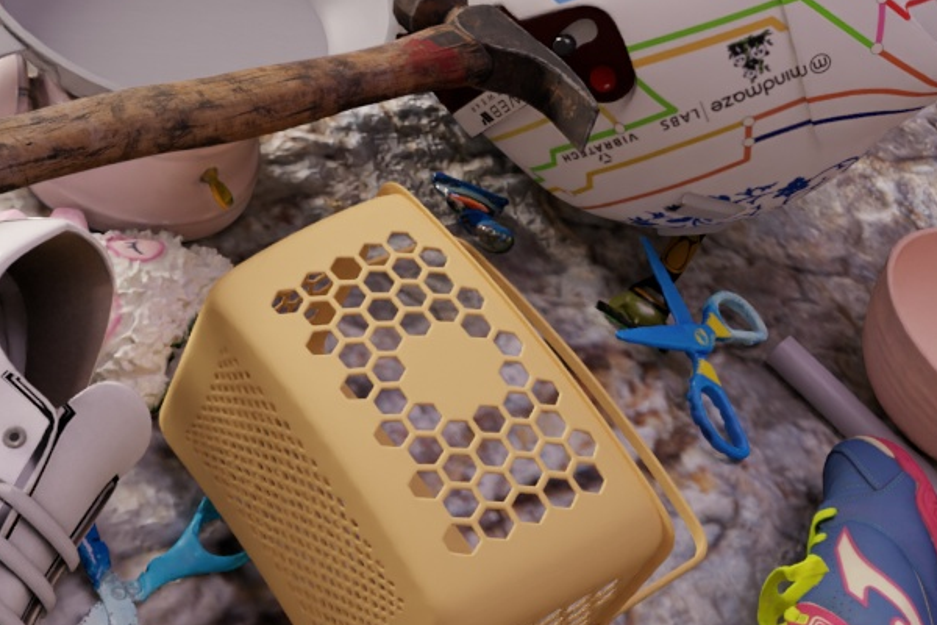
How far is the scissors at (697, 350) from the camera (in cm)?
73.2
